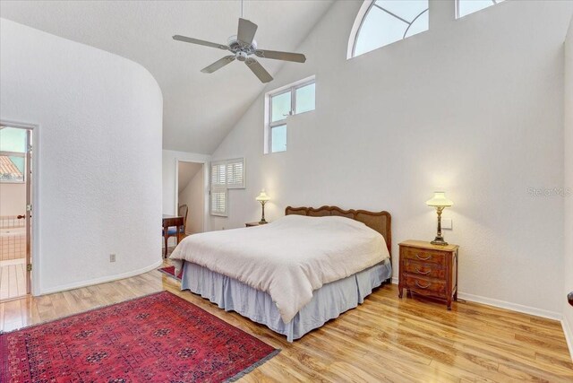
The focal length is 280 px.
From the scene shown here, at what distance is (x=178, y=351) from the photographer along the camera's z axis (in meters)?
2.29

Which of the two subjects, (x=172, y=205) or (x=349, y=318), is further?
(x=172, y=205)

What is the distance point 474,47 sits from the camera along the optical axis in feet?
11.0

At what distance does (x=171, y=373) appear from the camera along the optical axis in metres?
2.00

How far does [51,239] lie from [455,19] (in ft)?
19.0

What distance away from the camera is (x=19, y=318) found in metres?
2.86

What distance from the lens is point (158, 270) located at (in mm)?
4602

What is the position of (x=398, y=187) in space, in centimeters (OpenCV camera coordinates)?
(159, -6, 398)

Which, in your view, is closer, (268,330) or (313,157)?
(268,330)

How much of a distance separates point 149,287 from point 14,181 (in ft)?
16.3

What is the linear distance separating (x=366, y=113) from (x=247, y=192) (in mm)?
3183

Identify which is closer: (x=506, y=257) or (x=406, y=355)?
(x=406, y=355)

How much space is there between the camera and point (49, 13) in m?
3.28

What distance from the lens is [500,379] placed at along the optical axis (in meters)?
1.93

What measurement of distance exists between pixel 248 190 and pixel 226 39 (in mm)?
3025

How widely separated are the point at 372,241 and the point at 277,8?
3.86 meters

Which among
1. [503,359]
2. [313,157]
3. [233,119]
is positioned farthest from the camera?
[233,119]

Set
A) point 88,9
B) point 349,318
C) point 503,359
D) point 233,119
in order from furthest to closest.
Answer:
point 233,119 → point 88,9 → point 349,318 → point 503,359

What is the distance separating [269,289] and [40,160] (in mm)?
3296

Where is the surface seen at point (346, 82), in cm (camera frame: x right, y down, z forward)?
(98, -178, 459)

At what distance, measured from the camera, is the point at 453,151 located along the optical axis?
3.51 meters

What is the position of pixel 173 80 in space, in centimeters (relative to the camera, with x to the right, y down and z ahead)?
(-202, -198, 499)

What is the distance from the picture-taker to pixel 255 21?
4.51 m
